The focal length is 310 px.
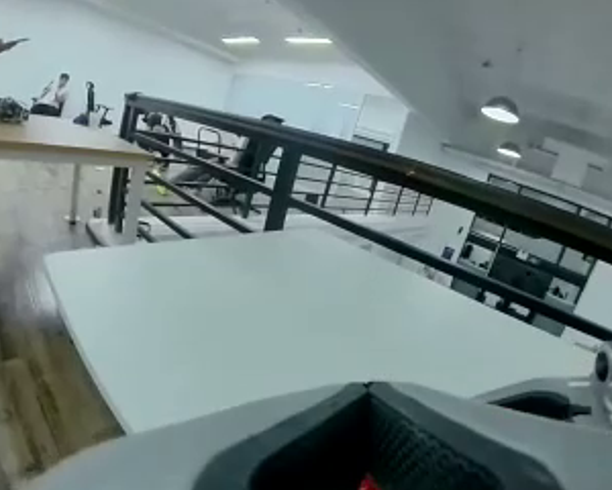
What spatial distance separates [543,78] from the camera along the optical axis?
10.863 ft

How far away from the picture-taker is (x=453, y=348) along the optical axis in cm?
42.0

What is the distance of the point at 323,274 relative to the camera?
22.20 inches

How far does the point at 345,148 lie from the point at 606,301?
8258 millimetres

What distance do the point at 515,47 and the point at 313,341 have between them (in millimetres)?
4645

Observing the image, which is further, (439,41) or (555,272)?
(555,272)

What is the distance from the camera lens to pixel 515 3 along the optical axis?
2296 mm

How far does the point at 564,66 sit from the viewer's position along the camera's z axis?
2.819 m

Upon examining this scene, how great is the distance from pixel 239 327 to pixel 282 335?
0.051 metres

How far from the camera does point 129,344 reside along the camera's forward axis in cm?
27.9

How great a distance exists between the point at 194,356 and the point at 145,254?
0.222 metres

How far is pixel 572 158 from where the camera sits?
4.387 meters

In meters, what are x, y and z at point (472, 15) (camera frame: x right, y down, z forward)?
(1.892, -2.818, 2.821)

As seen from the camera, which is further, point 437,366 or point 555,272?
point 555,272

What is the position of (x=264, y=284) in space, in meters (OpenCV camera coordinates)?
(-0.064, 0.060, 0.469)

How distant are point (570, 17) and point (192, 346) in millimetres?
4191

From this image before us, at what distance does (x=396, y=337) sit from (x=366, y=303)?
0.308 ft

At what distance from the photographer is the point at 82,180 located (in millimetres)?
1946

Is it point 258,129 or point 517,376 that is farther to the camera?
point 258,129

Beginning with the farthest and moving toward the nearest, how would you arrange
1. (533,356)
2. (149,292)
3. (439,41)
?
(439,41)
(533,356)
(149,292)

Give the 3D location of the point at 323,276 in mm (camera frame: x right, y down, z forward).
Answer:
(30, 57, 554)

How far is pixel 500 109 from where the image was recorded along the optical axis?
10.386ft

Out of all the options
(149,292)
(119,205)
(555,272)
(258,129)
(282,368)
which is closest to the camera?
(282,368)
